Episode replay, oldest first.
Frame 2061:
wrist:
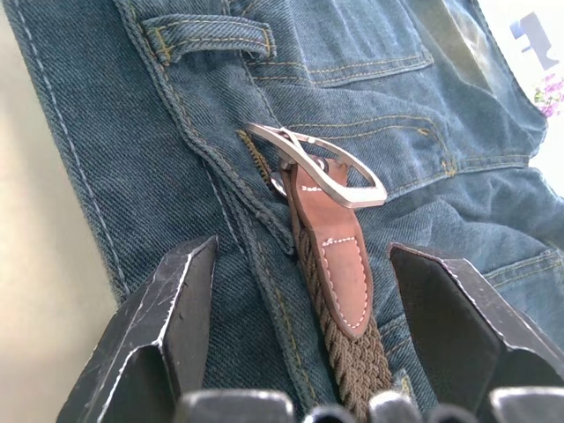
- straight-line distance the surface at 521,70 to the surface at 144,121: 17.6 in
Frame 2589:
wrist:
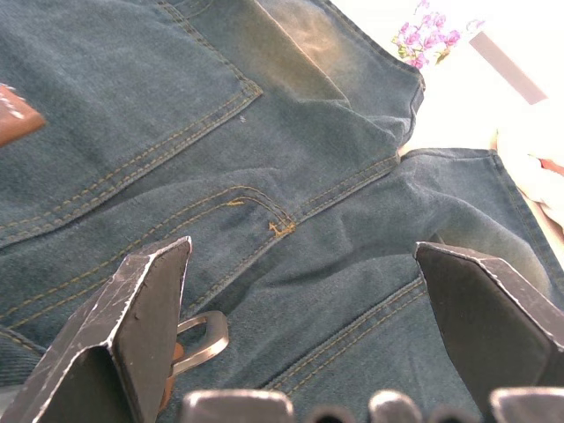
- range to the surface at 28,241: 5.6 in
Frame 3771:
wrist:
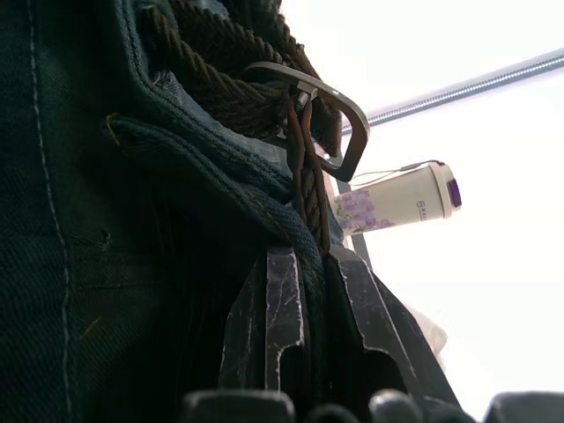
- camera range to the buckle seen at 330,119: 4.7 in
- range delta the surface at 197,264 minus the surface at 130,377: 0.8 in
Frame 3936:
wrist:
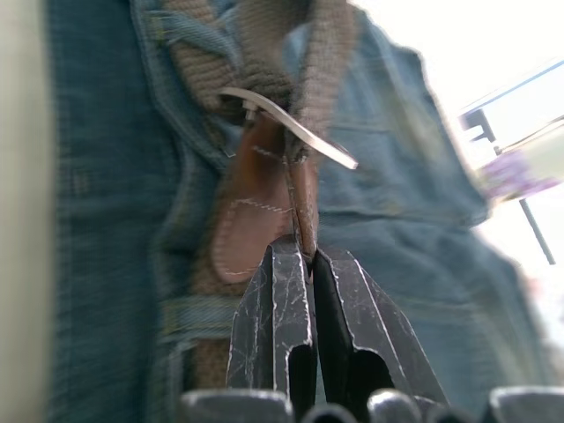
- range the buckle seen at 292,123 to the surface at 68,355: 3.4 in
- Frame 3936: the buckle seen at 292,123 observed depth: 3.6 in
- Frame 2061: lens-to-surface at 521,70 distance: 15.4 in
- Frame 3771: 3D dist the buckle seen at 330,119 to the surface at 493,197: 31.5 in
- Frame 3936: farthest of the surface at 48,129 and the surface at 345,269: the surface at 48,129
